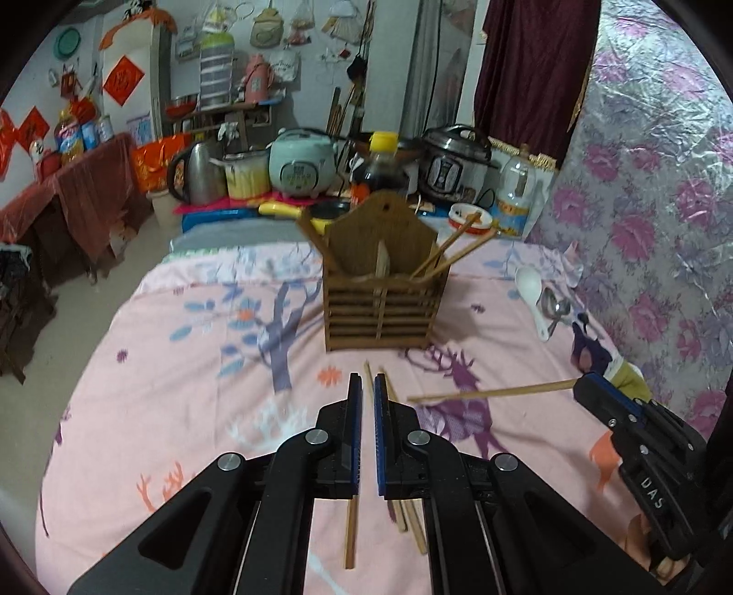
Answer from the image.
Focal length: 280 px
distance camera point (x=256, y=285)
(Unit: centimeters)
Approx. 47.2 cm
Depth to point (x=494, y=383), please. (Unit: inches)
Approx. 13.6 in
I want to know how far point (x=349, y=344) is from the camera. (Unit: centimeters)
Approx. 37.2 cm
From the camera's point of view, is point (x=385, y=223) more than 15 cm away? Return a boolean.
True
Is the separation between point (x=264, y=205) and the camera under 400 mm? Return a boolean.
False
